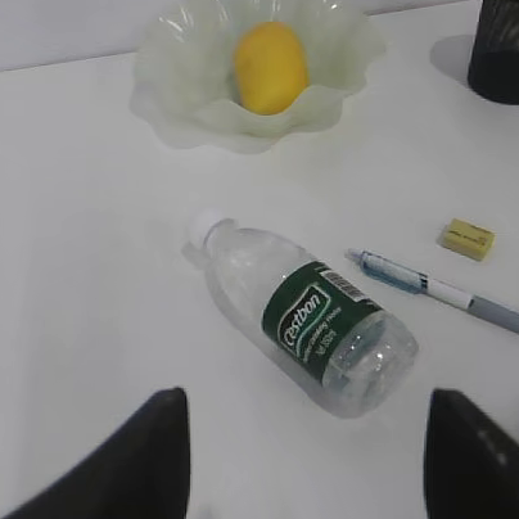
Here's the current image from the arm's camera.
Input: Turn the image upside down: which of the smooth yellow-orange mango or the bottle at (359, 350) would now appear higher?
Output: the bottle
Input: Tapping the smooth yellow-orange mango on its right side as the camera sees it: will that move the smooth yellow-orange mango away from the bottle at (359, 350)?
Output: yes
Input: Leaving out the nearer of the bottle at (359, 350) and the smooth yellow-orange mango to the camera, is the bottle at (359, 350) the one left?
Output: no
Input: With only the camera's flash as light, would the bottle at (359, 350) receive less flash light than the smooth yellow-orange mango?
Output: no
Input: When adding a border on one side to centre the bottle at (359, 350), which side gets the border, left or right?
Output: right
